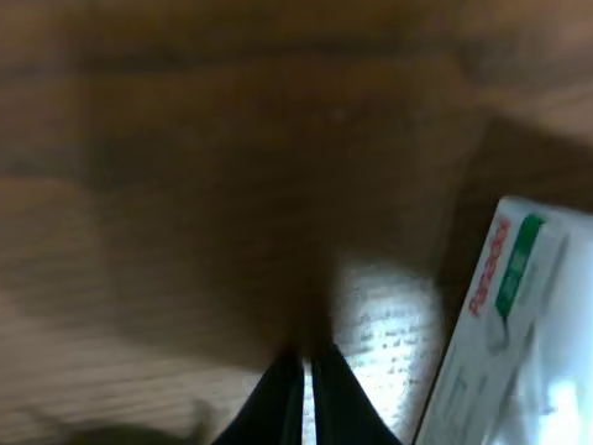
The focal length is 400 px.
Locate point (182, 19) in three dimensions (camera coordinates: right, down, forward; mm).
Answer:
(-22, -38, 76)

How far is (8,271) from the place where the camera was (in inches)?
3.60

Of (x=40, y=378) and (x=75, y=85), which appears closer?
(x=75, y=85)

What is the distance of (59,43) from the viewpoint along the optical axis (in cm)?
7.7

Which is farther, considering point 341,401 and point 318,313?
point 318,313

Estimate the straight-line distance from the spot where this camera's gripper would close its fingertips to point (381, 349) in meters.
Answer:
0.02

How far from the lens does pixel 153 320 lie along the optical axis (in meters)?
0.10

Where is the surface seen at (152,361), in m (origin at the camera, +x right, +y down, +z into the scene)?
(-0.035, 0.034, 0.098)

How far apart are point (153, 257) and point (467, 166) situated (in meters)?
0.07

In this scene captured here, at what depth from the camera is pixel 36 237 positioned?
89mm

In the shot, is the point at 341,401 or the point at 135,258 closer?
the point at 341,401

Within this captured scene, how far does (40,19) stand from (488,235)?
0.327 feet

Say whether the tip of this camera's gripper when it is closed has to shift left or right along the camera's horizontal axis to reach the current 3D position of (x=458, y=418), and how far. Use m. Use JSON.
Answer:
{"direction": "right", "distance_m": 0.034}

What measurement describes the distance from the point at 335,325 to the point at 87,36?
79 mm

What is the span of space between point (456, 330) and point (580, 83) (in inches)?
2.28

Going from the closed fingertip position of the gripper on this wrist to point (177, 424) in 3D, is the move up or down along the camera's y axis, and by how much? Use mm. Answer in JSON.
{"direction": "down", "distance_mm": 18}

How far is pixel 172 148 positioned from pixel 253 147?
0.02 meters

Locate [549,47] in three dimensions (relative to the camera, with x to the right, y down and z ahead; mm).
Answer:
(49, -34, 76)

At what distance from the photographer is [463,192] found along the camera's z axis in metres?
0.09

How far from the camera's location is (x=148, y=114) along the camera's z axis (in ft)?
0.27

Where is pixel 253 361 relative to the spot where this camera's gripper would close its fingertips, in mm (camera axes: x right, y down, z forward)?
(-11, 0, 2)

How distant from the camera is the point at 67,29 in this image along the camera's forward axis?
77 millimetres

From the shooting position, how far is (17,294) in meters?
0.09

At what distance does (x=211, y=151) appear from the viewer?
8.3 centimetres

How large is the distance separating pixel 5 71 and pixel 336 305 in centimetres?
8.3
